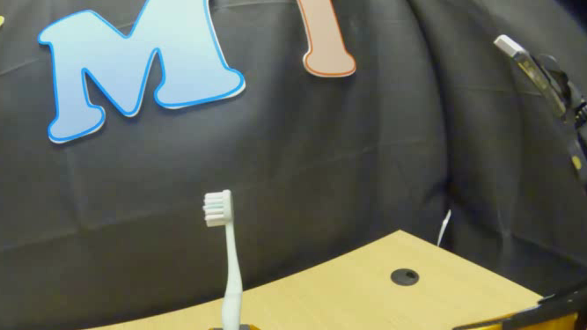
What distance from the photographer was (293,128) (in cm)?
63.5

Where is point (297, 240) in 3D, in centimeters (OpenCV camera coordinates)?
(1.2, 20.2, 65.0)

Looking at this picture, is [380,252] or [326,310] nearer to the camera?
[326,310]

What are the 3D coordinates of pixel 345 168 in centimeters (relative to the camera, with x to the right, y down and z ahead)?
(13.2, 0.7, 70.5)

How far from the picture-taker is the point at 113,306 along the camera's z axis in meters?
0.443

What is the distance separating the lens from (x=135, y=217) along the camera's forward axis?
478 mm

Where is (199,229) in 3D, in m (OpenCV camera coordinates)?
(-0.192, 0.148, 0.539)

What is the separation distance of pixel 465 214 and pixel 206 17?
957 millimetres

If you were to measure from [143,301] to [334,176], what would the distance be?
1.835ft

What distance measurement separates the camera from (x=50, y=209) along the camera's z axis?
0.392m

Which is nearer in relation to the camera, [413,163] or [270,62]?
[270,62]

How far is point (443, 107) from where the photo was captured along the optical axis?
839 millimetres

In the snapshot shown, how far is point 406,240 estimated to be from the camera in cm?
64.0

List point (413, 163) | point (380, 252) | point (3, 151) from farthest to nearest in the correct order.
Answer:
point (413, 163) → point (380, 252) → point (3, 151)

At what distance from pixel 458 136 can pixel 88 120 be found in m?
0.985

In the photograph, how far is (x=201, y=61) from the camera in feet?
1.748

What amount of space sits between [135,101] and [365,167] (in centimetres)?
57.6

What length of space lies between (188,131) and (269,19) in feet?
1.218

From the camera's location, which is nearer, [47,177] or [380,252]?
[47,177]

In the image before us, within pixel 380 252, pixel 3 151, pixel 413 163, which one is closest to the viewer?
pixel 3 151

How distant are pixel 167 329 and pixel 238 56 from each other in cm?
63.6

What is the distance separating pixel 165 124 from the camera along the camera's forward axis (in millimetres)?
506

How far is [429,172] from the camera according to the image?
0.876 meters
